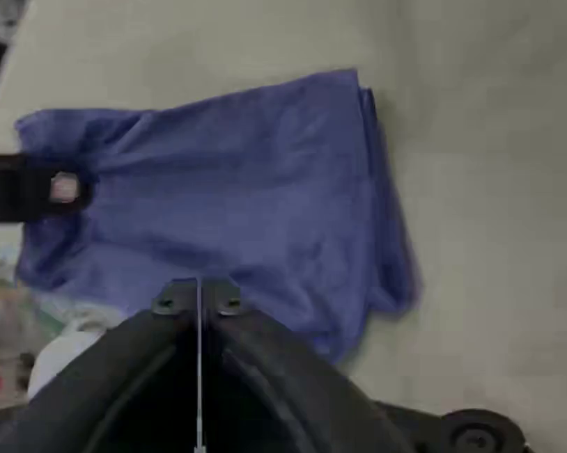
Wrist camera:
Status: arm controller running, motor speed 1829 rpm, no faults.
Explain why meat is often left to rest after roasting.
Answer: Resting lets the juices settle back through the meat, so less is lost when it is cut.
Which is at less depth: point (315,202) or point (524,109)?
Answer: point (524,109)
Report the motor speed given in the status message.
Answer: The motor speed is 1829 rpm.
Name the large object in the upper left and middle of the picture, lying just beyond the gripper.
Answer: A folded blue cloth.
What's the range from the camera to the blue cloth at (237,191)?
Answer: 0.317 meters
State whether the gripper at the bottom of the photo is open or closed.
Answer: The gripper looks closed, with its fingertips nearly touching.
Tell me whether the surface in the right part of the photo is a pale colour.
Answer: Yes, the surface there is a pale beige or grey.
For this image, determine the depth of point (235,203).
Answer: 0.317 meters
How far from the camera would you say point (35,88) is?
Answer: 0.588 meters
